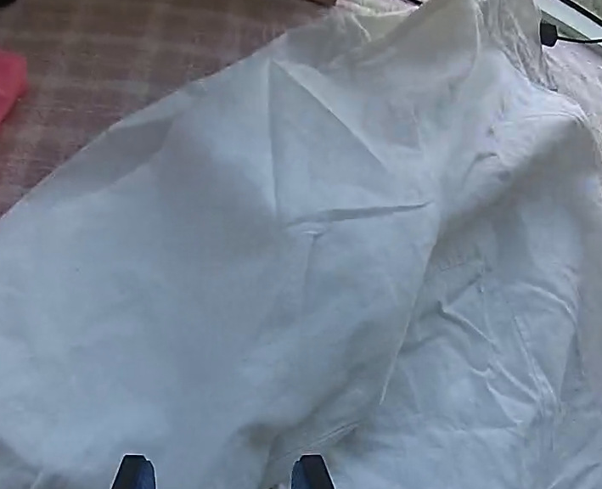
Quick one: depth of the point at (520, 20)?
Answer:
366 mm.
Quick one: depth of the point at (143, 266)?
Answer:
185 mm.
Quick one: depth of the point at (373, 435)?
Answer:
192 mm.
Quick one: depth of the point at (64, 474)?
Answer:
137 mm.
